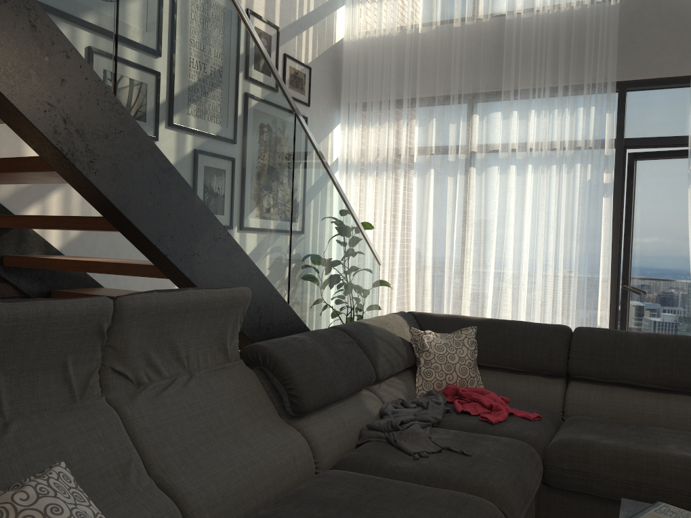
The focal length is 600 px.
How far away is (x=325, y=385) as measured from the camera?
231 centimetres

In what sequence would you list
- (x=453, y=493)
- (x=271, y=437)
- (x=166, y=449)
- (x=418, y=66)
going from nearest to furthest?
(x=166, y=449) → (x=453, y=493) → (x=271, y=437) → (x=418, y=66)

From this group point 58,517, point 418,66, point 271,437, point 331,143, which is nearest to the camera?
point 58,517

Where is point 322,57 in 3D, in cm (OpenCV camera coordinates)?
(-20, -178, 530)

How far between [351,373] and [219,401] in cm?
70

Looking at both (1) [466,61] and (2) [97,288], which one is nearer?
(2) [97,288]

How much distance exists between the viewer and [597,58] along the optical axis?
4.63 metres

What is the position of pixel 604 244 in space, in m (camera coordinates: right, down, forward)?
(1.93, -0.11, 4.47)

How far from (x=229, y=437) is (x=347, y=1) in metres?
4.59

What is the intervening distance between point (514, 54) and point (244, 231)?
3283 millimetres

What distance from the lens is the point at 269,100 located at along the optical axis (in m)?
2.60

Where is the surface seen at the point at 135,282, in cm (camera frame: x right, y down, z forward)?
(-122, 13, 349)

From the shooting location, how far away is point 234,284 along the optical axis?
2.37m

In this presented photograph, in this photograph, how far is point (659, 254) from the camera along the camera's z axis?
472 centimetres

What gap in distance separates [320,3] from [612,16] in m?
2.37

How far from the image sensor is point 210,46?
225cm

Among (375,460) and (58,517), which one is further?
(375,460)

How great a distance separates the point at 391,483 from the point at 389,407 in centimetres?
74

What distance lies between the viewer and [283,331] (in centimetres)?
270

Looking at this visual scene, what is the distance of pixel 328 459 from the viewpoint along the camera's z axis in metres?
2.17

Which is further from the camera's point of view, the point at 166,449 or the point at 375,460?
the point at 375,460

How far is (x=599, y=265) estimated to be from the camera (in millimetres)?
4619

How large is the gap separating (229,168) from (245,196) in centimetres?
15
